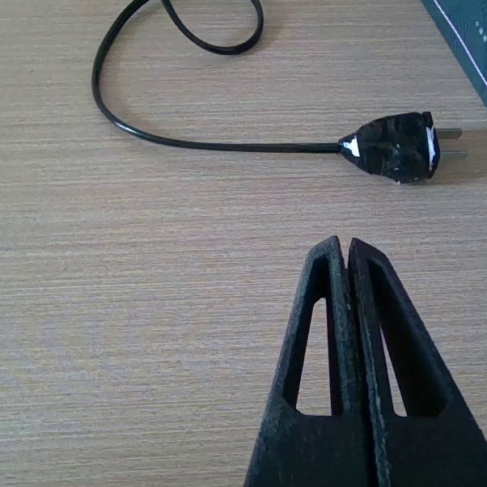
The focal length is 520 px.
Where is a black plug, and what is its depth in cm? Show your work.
Pixel: (391, 149)
Endpoints: (396, 115), (407, 182)
Size in the image = sqrt((407 - 396)^2 + (182 - 115)^2) = 68 px
Physical size ≈ 3.3 cm
Depth = focal length * physical size / size in the image = 520 * 3.3 / 68 = 25.2 cm
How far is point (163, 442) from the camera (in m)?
0.209
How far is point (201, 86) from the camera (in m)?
0.286
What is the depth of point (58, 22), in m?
0.299
